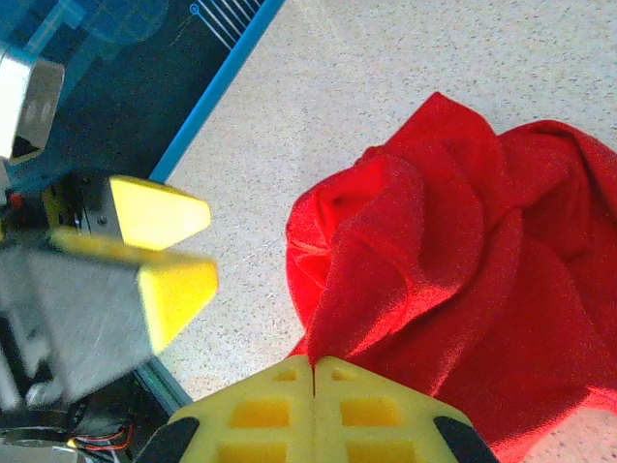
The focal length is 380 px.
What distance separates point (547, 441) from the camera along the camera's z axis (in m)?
0.235

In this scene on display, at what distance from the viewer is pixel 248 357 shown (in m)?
0.391

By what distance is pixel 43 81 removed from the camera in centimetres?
16.2

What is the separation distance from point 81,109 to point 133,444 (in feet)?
1.630

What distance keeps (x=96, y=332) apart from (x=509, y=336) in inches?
8.01

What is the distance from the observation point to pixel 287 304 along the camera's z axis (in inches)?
15.47

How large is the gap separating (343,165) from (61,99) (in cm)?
46.0

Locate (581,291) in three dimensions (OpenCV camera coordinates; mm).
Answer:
(183, 40, 251)

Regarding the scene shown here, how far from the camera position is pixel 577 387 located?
0.190 metres

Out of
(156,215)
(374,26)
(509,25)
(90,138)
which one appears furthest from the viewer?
(90,138)

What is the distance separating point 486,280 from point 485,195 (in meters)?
0.066

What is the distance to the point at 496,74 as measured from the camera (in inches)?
14.86

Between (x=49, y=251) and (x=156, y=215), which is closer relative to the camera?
(x=49, y=251)

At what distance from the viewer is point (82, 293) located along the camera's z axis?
0.125m

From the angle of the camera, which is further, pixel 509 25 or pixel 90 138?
pixel 90 138

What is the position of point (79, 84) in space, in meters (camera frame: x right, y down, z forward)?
(-0.357, -0.229, 0.589)

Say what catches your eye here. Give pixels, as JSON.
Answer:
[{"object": "t-shirt", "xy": [463, 280]}]

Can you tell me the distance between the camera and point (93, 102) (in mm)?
608
